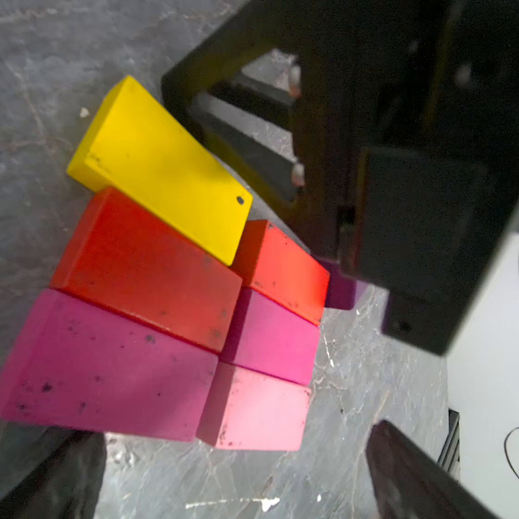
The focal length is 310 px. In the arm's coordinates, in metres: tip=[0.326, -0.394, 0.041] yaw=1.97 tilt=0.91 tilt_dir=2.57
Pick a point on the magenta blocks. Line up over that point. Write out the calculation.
Magenta blocks: pixel (104, 372)
Spot straight below the gripper: (198, 415)
Offset right in the image ≈ -0.032 m
Offset up in the image ≈ 0.022 m
Image right, in the arm's axes = (cos(yaw), sin(yaw)) = (cos(1.97), sin(1.97)) = (-0.389, 0.921)
Image up, in the arm's axes = (-sin(yaw), cos(yaw)) = (-0.921, -0.389)
Move = offset right · image right + offset up · image up = -0.032 · (-0.389, 0.921) + 0.022 · (-0.921, -0.389) = (-0.008, -0.038) m
Goal = tip + move = (0.326, -0.394) + (-0.008, -0.038) = (0.318, -0.432) m
Distance to move = √((-0.008)² + (-0.038)²) = 0.039 m
Lined up already (within 0.02 m)? 0.039 ≥ 0.02, so no
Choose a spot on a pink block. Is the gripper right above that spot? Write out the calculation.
Pink block: pixel (254, 410)
Spot straight below the gripper: (198, 415)
Offset right in the image ≈ 0.030 m
Offset up in the image ≈ -0.008 m
Image right, in the arm's axes = (cos(yaw), sin(yaw)) = (cos(1.97), sin(1.97)) = (-0.389, 0.921)
Image up, in the arm's axes = (-sin(yaw), cos(yaw)) = (-0.921, -0.389)
Move = offset right · image right + offset up · image up = 0.030 · (-0.389, 0.921) + (-0.008) · (-0.921, -0.389) = (-0.004, 0.031) m
Goal = tip + move = (0.326, -0.394) + (-0.004, 0.031) = (0.322, -0.363) m
Distance to move = √((-0.004)² + 0.031²) = 0.031 m
Lined up (within 0.02 m)? 0.031 ≥ 0.02, so no
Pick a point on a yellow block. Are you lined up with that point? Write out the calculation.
Yellow block: pixel (158, 166)
Spot straight below the gripper: (198, 415)
Offset right in the image ≈ -0.015 m
Offset up in the image ≈ 0.078 m
Image right, in the arm's axes = (cos(yaw), sin(yaw)) = (cos(1.97), sin(1.97)) = (-0.389, 0.921)
Image up, in the arm's axes = (-sin(yaw), cos(yaw)) = (-0.921, -0.389)
Move = offset right · image right + offset up · image up = -0.015 · (-0.389, 0.921) + 0.078 · (-0.921, -0.389) = (-0.066, -0.044) m
Goal = tip + move = (0.326, -0.394) + (-0.066, -0.044) = (0.260, -0.438) m
Distance to move = √((-0.066)² + (-0.044)²) = 0.079 m
Lined up (within 0.02 m)? 0.079 ≥ 0.02, so no
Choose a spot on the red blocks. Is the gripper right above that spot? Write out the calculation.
Red blocks: pixel (143, 275)
Spot straight below the gripper: (198, 415)
Offset right in the image ≈ -0.020 m
Offset up in the image ≈ 0.047 m
Image right, in the arm's axes = (cos(yaw), sin(yaw)) = (cos(1.97), sin(1.97)) = (-0.389, 0.921)
Image up, in the arm's axes = (-sin(yaw), cos(yaw)) = (-0.921, -0.389)
Move = offset right · image right + offset up · image up = -0.020 · (-0.389, 0.921) + 0.047 · (-0.921, -0.389) = (-0.036, -0.037) m
Goal = tip + move = (0.326, -0.394) + (-0.036, -0.037) = (0.290, -0.431) m
Distance to move = √((-0.036)² + (-0.037)²) = 0.052 m
Lined up (within 0.02 m)? 0.052 ≥ 0.02, so no
